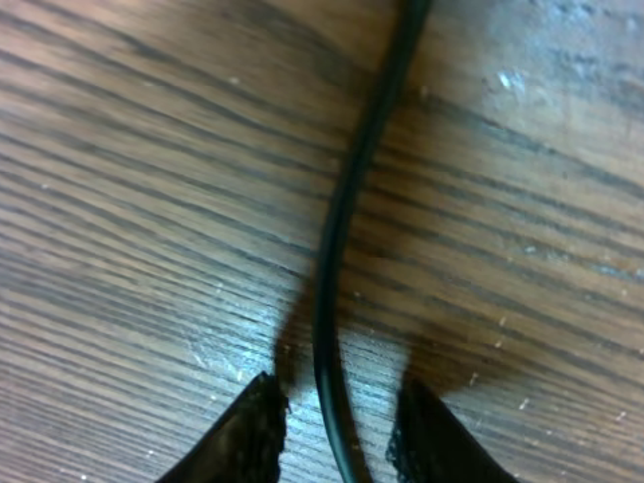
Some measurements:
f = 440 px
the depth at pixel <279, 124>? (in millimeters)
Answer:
around 84 millimeters
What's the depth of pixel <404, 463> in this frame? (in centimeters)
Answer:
around 9.9 centimeters
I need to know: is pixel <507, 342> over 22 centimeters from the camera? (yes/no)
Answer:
no
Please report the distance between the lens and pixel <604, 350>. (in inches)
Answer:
around 3.4 inches
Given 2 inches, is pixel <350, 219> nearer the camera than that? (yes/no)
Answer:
no
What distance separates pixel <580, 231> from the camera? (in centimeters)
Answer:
around 8.1 centimeters
